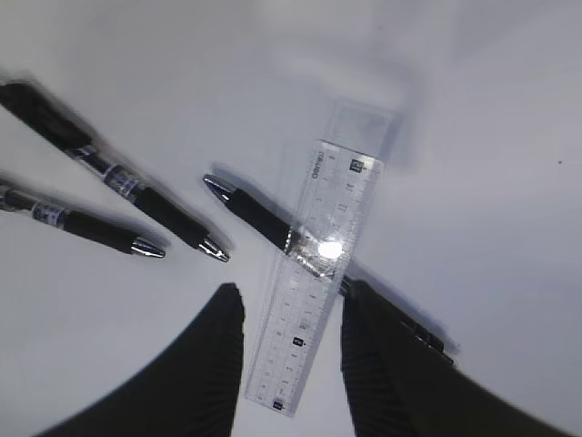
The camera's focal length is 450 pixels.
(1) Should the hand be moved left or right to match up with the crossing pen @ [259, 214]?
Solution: left
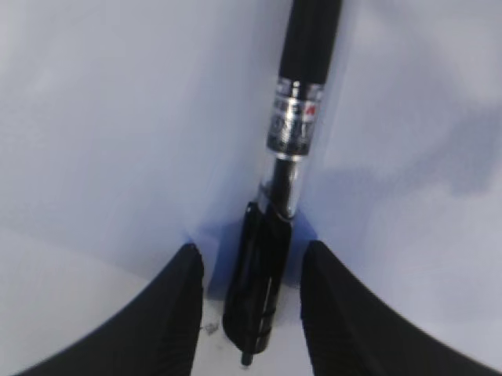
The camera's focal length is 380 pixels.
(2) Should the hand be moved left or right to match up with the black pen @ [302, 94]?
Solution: right
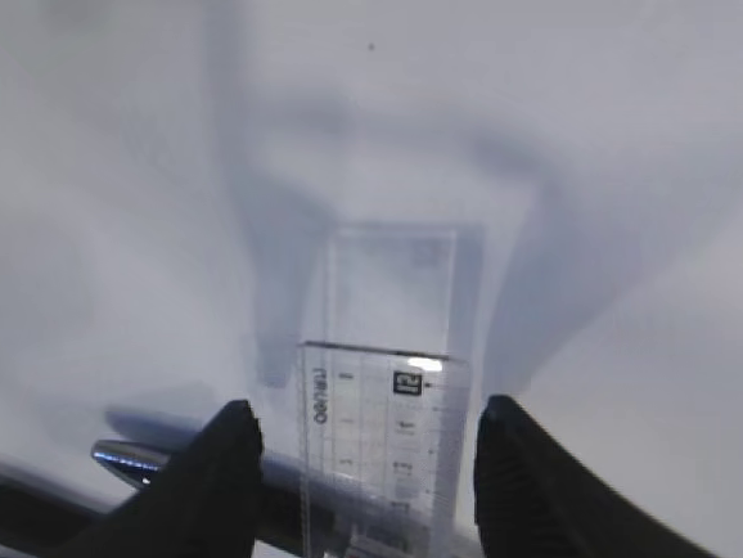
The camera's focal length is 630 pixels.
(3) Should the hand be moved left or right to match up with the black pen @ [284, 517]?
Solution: left
